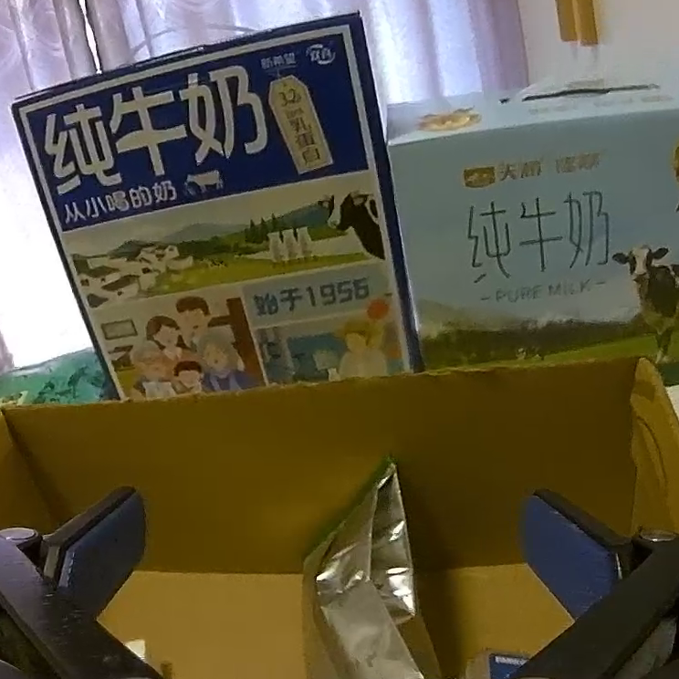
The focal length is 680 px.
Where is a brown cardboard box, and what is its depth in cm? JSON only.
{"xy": [246, 479], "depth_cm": 33.7}
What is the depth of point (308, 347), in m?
0.457
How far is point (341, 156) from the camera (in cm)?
39.4
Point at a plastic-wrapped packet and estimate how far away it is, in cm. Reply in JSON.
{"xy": [359, 570], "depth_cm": 24.9}
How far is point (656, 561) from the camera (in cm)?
8.1
